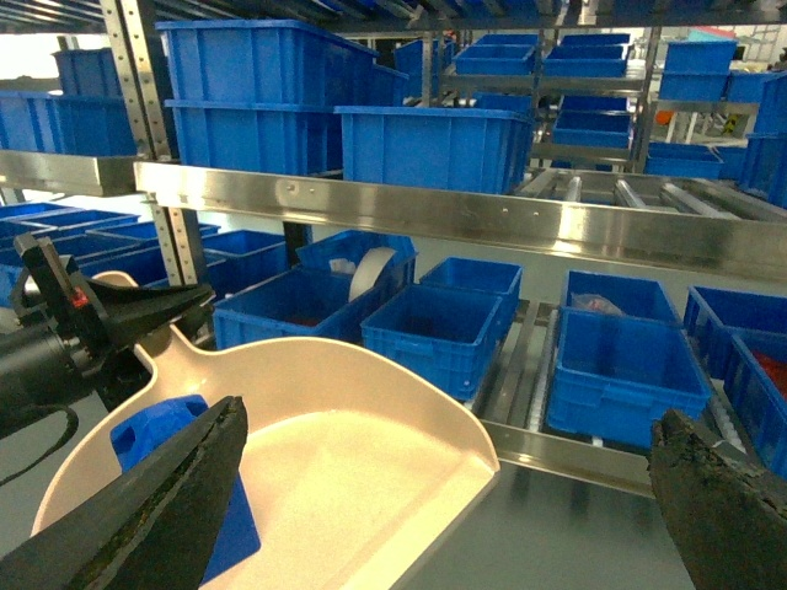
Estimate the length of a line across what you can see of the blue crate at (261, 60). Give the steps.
Physical span ≈ 48.0 cm
Opposite edges: (169, 57), (371, 65)
Span in the image = √((371 − 169)² + (65 − 57)²) = 202 px
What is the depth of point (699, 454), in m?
0.085
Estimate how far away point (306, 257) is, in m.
1.771
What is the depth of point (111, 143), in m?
1.332
